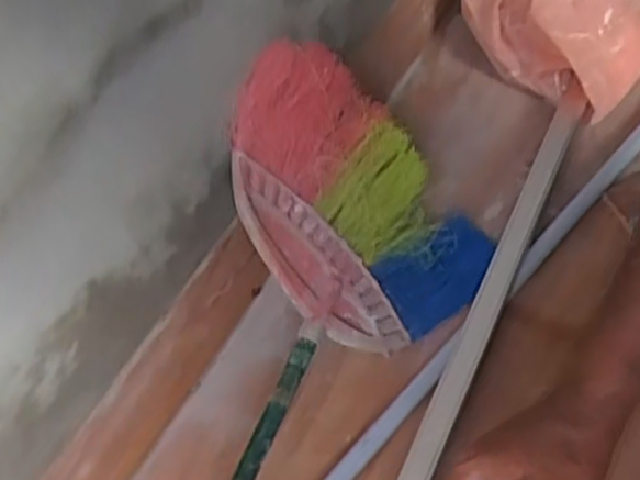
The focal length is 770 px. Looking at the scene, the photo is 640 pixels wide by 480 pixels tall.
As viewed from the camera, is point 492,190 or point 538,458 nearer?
point 538,458

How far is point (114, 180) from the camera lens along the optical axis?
62.3 centimetres

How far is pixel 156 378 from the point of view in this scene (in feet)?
2.375

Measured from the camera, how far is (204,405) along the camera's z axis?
2.476 feet

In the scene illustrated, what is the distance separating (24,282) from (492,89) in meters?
0.585

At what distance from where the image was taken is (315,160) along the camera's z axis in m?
0.724

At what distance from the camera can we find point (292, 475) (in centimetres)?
73.6

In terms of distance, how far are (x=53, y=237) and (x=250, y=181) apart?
0.187 meters

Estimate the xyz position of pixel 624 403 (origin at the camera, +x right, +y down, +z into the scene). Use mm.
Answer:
(170, 91, 404)

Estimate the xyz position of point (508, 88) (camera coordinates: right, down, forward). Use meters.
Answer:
(0.227, -0.177, 0.923)

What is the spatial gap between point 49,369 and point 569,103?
58.9 centimetres

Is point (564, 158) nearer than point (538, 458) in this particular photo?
No

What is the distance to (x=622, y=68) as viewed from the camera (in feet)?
2.741

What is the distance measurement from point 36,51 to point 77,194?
10.4cm

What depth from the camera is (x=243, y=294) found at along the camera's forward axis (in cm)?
81.4

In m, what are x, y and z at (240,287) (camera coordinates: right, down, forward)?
(-0.077, 0.051, 0.807)

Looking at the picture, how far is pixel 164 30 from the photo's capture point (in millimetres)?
637

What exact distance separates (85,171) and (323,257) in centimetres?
22.5

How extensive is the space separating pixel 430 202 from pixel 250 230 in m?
0.197

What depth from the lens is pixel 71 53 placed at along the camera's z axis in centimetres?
55.3
